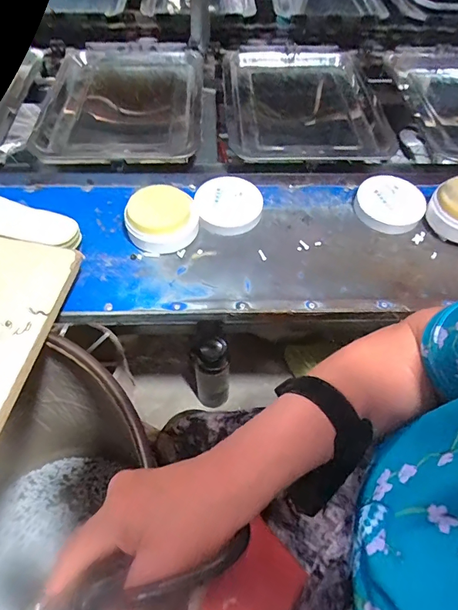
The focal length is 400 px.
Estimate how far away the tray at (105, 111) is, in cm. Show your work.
Opposite edges: (32, 131), (201, 131)
Actual size ≈ 31.3 cm
Apparent size = 201 - 32 = 169 px
Depth = focal length * actual size / apparent size = 400 * 31.3 / 169 = 74.1 cm
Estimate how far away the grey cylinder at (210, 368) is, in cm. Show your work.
Opposite edges: (208, 339), (214, 408)
Actual size ≈ 16.5 cm
Apparent size = sqrt((214 - 208)^2 + (408 - 339)^2) = 69 px
Depth = focal length * actual size / apparent size = 400 * 16.5 / 69 = 95.7 cm
